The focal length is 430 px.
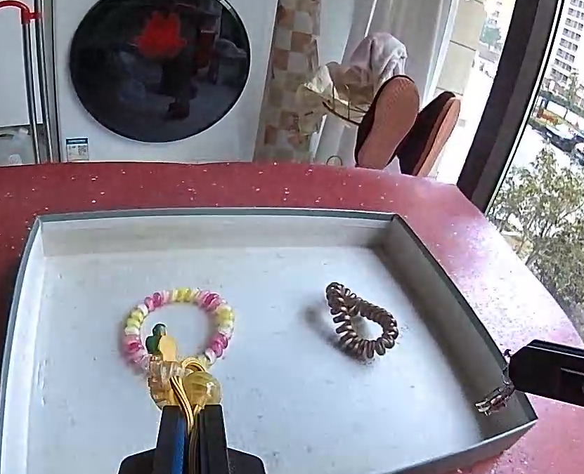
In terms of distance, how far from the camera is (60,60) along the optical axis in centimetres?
98.5

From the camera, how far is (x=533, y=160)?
3.972 meters

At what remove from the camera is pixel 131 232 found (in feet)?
0.963

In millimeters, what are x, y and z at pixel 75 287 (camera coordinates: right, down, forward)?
(-142, 31, 260)

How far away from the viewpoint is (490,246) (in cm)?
45.2

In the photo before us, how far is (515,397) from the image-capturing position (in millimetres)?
238

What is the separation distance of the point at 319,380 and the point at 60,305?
6.67 inches

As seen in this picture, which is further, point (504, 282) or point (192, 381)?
point (504, 282)

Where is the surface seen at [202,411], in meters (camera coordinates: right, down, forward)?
(-0.022, 0.045, 0.103)

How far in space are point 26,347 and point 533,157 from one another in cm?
480.2

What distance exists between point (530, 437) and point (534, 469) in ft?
0.086

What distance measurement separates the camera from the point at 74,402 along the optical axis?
194 millimetres

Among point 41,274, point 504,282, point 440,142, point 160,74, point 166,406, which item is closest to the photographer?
point 166,406

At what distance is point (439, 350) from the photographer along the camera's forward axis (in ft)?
0.963

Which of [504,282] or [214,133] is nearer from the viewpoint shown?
[504,282]

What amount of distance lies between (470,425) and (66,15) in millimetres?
1190

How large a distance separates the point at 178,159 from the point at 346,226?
1.019 metres

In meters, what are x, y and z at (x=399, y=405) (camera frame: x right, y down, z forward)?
(0.069, 0.099, 0.245)

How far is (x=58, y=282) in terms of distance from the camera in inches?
10.22

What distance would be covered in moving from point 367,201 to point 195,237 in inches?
8.37

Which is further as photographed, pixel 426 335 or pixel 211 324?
pixel 426 335

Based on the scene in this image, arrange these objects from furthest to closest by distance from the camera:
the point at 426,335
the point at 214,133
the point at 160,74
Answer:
the point at 214,133, the point at 160,74, the point at 426,335

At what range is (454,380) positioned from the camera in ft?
0.898
